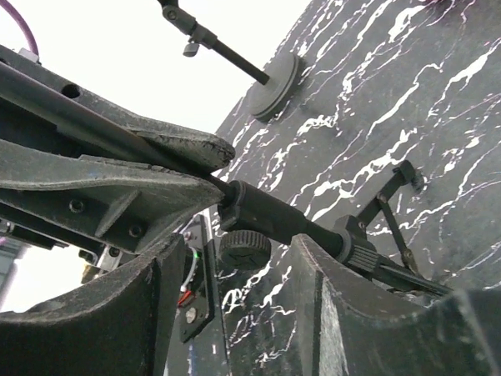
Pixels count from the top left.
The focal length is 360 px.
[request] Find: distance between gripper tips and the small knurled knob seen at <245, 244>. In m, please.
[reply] 0.006 m
